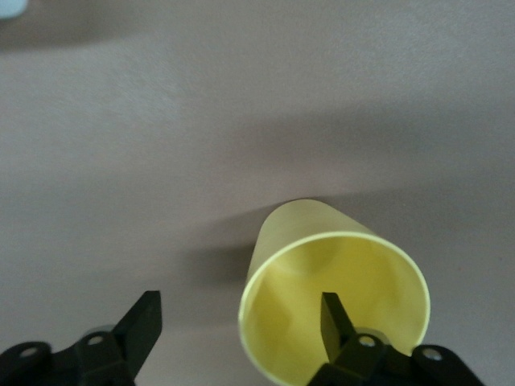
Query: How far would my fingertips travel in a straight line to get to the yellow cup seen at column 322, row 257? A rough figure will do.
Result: about 7 centimeters
